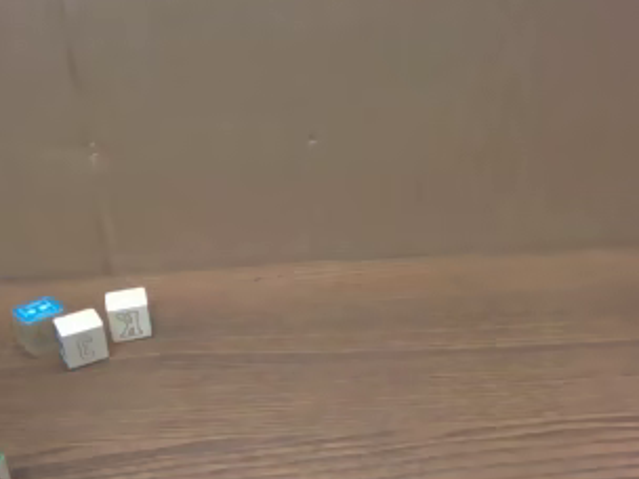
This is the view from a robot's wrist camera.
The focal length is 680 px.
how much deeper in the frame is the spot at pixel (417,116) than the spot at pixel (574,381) 147 mm
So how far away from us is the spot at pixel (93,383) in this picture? 459 mm
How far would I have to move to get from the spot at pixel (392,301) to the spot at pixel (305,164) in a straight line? 143 mm
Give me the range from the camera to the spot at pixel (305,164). 600 mm
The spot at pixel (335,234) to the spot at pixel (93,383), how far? 259 mm
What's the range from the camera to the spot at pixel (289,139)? 592 mm
